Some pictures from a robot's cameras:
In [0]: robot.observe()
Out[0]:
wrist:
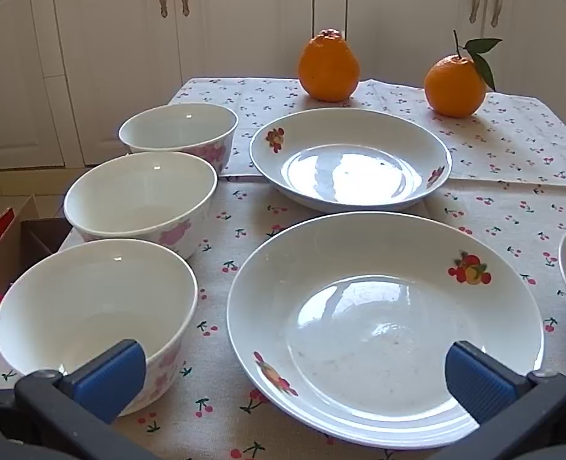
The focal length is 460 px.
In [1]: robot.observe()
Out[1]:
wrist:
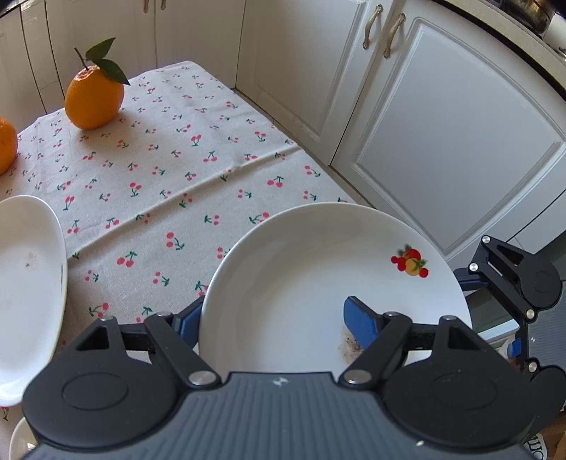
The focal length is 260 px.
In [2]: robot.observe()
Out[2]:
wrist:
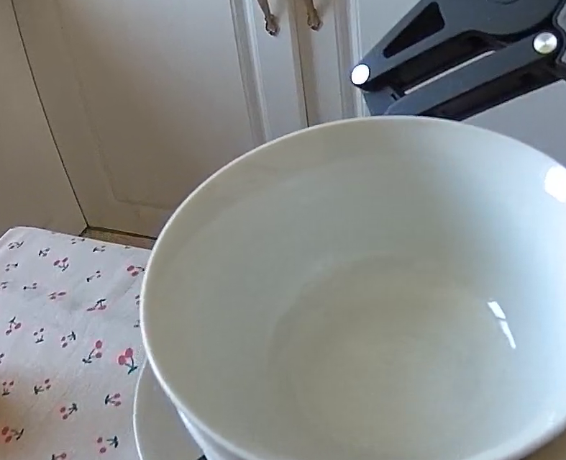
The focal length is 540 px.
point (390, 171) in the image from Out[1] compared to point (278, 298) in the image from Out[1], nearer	point (278, 298) in the image from Out[1]
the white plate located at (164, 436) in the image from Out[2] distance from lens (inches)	8
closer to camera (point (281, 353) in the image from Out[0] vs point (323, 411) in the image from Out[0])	point (323, 411) in the image from Out[0]
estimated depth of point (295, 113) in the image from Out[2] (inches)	33
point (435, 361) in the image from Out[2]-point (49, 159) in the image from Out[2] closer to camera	point (435, 361) in the image from Out[2]
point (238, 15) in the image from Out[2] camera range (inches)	31
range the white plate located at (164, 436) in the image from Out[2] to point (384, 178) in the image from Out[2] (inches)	5
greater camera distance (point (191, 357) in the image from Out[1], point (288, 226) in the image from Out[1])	point (288, 226) in the image from Out[1]
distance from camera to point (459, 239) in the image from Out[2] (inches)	6
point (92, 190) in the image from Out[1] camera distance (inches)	8
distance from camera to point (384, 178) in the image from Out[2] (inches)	6
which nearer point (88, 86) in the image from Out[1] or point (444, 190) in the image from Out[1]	point (88, 86) in the image from Out[1]
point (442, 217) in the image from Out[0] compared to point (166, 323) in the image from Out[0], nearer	point (166, 323) in the image from Out[0]
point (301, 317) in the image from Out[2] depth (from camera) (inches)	6
